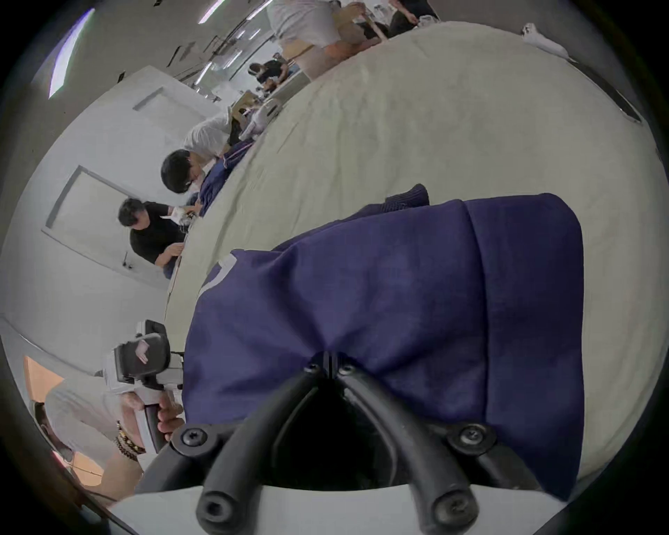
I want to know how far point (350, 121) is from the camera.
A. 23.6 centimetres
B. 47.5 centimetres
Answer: A. 23.6 centimetres
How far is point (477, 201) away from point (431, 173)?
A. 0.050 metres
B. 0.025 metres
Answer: A. 0.050 metres
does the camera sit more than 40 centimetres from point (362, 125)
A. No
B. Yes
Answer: A. No
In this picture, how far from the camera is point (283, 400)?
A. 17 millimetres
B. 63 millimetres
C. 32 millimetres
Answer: B. 63 millimetres
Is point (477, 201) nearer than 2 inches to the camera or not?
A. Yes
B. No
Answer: B. No
